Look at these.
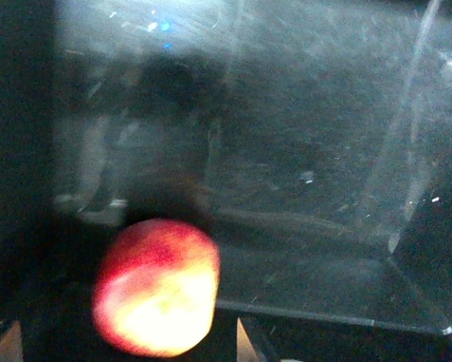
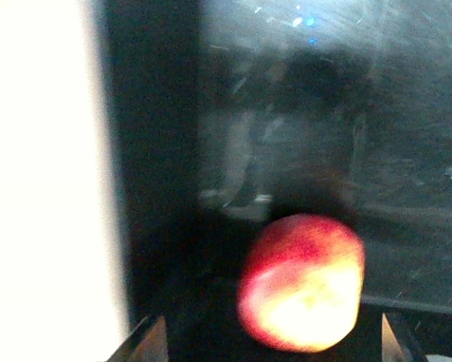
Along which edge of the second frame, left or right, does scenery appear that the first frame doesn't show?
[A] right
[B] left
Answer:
[B]
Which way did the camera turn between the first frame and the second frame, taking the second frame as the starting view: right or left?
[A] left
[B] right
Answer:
[B]
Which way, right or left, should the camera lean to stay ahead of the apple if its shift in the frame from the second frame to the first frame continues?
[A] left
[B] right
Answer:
[A]
